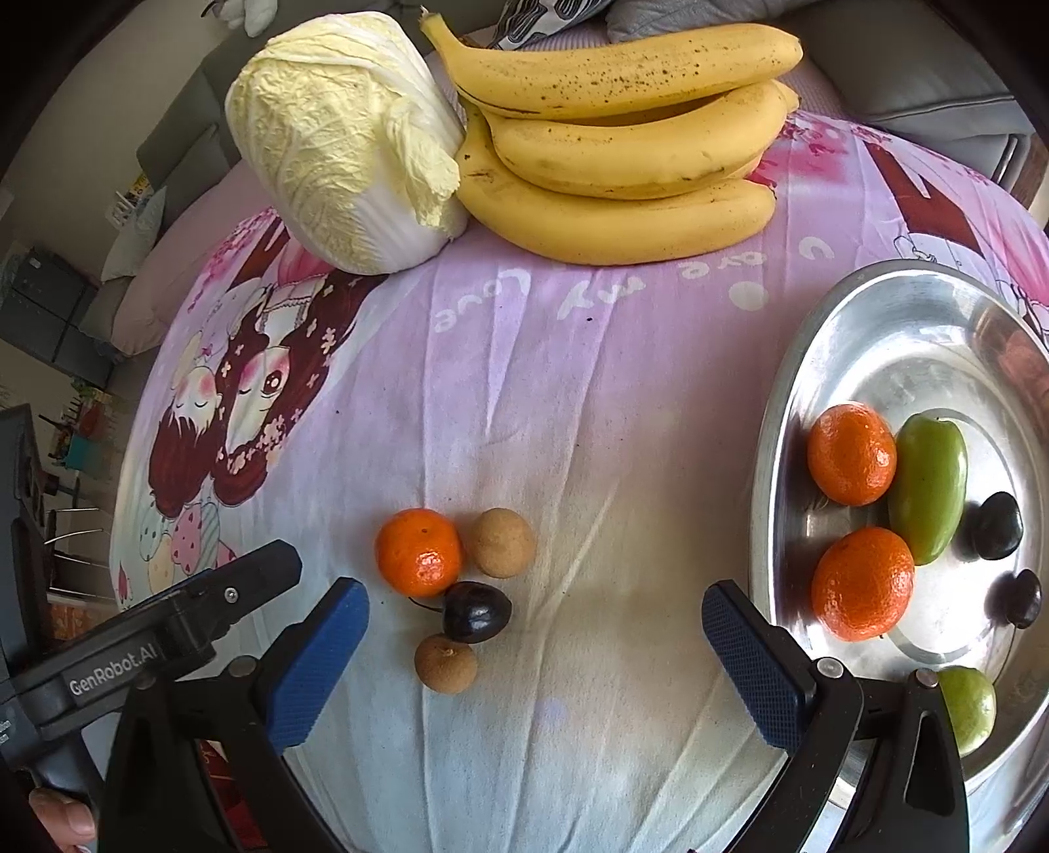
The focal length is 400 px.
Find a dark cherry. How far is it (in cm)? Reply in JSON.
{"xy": [476, 612], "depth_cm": 14.3}
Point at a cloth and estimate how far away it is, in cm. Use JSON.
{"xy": [591, 407], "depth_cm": 16.7}
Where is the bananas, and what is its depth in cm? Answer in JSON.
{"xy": [623, 145], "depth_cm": 13.2}
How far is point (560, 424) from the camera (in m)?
0.170
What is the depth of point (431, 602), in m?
0.166
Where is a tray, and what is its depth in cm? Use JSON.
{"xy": [846, 315], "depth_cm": 11.4}
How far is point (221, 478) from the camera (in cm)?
24.4
